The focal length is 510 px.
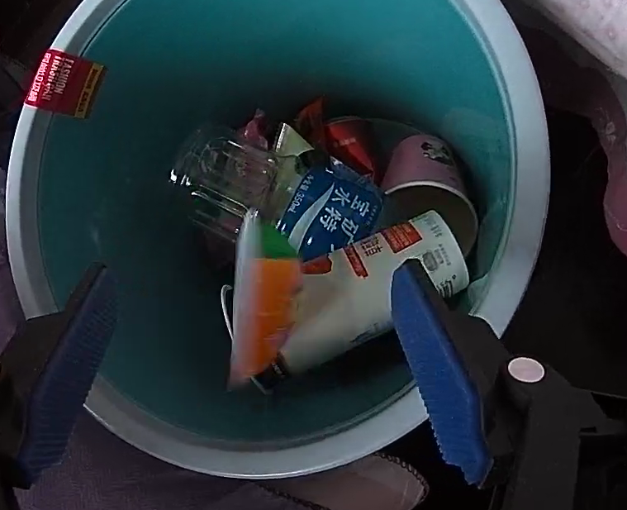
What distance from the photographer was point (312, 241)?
0.267 m

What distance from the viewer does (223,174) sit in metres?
0.291

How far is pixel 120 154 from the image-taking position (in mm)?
265

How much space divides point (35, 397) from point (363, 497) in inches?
7.54

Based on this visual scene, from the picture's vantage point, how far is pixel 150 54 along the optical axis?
0.246m

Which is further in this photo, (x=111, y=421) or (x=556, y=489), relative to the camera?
(x=111, y=421)

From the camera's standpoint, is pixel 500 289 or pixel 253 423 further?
pixel 253 423

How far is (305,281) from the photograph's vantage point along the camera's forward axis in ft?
0.765

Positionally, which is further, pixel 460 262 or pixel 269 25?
pixel 269 25

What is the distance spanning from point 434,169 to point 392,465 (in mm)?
189

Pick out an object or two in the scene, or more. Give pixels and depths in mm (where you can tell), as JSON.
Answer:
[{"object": "bin", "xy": [180, 22], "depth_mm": 238}, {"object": "white drink cup", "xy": [354, 296], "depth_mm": 228}, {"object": "pink paper cup", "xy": [429, 179], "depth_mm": 315}, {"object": "orange-green wrapper", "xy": [263, 304]}, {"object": "blue-labelled bottle", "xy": [263, 188]}]

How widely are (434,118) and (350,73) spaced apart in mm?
65

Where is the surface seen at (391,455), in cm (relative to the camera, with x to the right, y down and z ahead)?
(4.3, 10.8, 25.3)

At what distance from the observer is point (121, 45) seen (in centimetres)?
23.2

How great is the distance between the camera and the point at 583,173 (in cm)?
40.4

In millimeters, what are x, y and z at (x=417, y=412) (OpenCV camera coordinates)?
(33, 50, 152)

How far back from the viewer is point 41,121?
0.219m

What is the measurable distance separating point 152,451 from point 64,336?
112 millimetres
